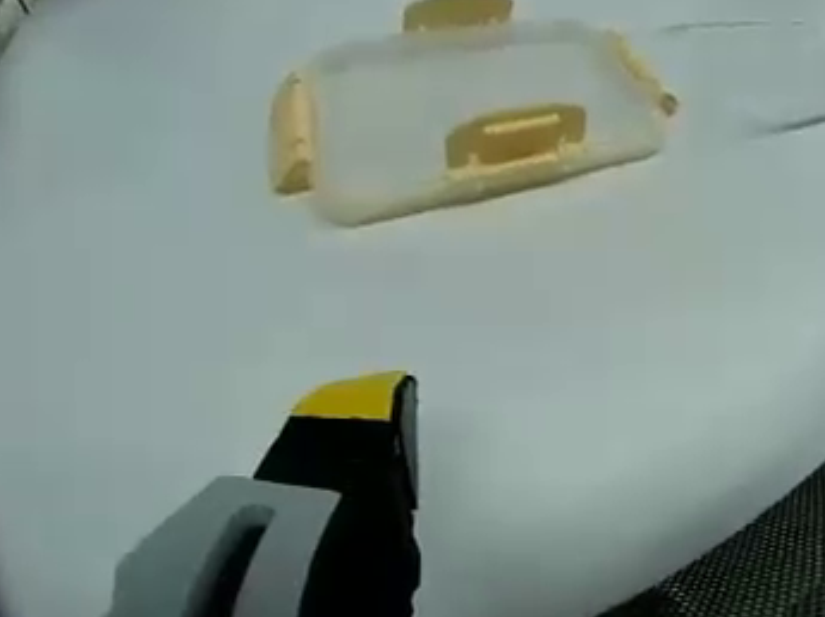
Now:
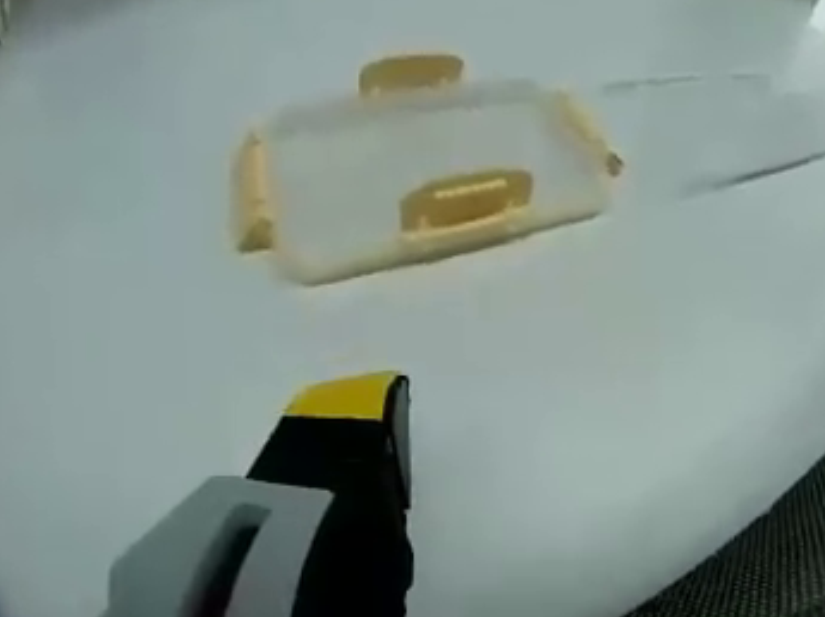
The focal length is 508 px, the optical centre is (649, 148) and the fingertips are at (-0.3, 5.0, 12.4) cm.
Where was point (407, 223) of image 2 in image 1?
[454, 160]
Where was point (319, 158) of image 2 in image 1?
[362, 94]
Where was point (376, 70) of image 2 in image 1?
[421, 8]
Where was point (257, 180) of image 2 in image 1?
[296, 120]
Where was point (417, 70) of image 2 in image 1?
[464, 9]
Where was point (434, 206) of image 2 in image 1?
[482, 142]
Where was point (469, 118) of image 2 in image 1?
[520, 55]
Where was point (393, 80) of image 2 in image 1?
[439, 18]
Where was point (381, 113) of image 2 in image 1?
[427, 51]
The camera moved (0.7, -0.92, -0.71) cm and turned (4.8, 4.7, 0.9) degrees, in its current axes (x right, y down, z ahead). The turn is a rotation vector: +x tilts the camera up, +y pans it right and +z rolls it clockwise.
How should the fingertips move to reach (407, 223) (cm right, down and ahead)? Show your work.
In image 1: (454, 160)
Lens distortion: too large to triangulate
Depth by eye ≈ 18.9 cm
Right of the camera ≈ -9.8 cm
Down from the camera ≈ 3.1 cm
From the fingertips = (right, down, depth) − fingertips = (-9.8, 3.1, 18.9) − (-0.3, 5.0, 12.4) = (-9.5, -1.9, 6.5) cm
Between the fingers? no
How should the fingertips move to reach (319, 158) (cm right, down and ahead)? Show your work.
In image 1: (362, 94)
Lens distortion: too large to triangulate
Depth by eye ≈ 21.6 cm
Right of the camera ≈ -16.5 cm
Down from the camera ≈ 0.5 cm
From the fingertips = (right, down, depth) − fingertips = (-16.5, 0.5, 21.6) − (-0.3, 5.0, 12.4) = (-16.2, -4.5, 9.2) cm
Between the fingers? no
